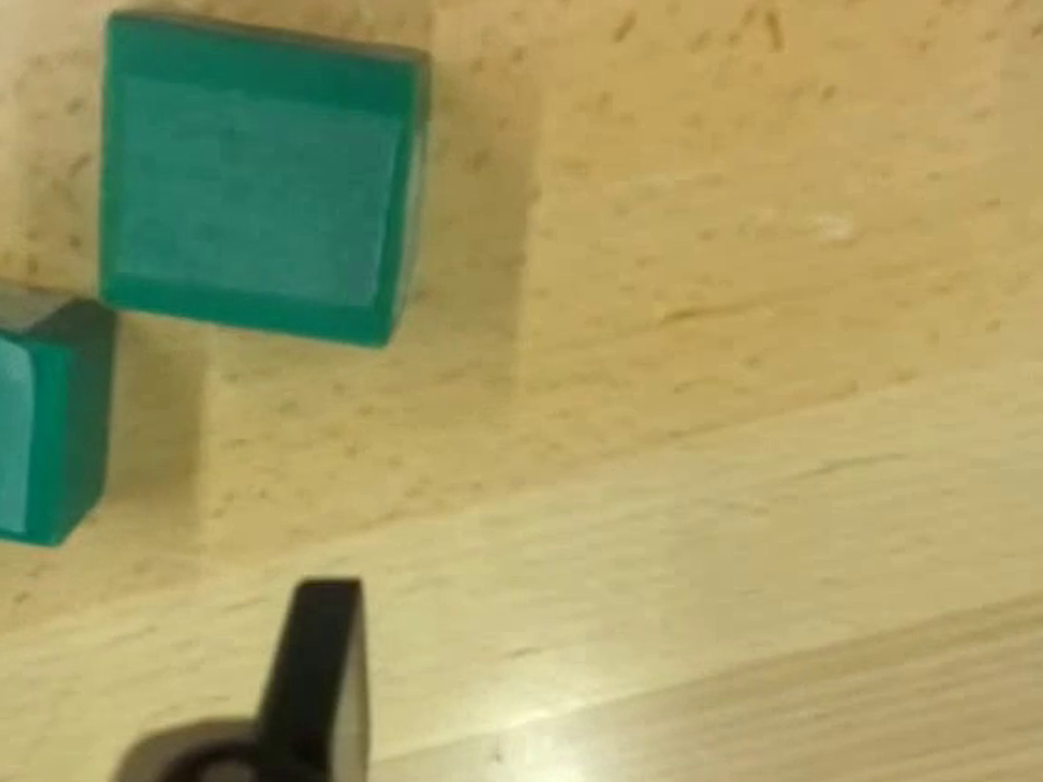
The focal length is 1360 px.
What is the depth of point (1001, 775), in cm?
24.4
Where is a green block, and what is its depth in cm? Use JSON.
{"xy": [267, 125], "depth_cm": 17.3}
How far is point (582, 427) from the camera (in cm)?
21.8
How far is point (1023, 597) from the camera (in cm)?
22.9
